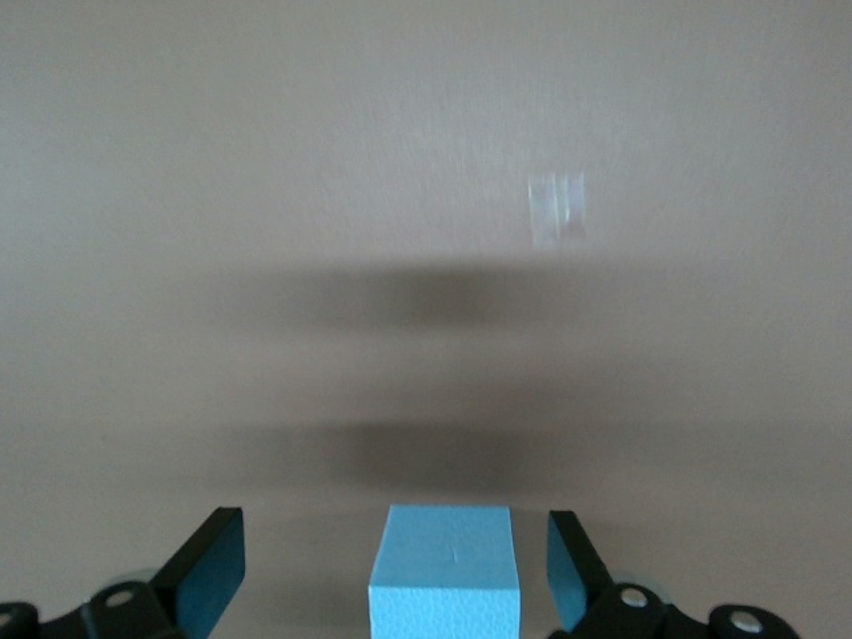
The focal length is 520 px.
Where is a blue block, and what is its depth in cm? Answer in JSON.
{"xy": [443, 569], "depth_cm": 18.9}
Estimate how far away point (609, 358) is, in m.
0.234
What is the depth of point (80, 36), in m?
0.219
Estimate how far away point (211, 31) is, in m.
0.215
